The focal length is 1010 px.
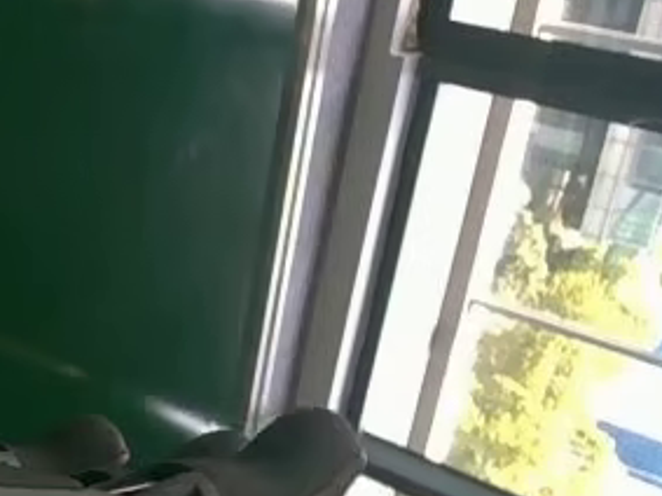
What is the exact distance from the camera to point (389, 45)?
2.60m

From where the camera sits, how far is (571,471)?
2.92 metres

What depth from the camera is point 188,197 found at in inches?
26.20

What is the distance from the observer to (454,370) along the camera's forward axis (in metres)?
3.01

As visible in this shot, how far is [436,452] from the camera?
3.06 m

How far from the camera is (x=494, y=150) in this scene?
2.85 meters

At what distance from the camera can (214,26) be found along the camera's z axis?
0.63 metres

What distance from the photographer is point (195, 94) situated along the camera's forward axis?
2.089ft

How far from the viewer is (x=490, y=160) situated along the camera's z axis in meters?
2.86
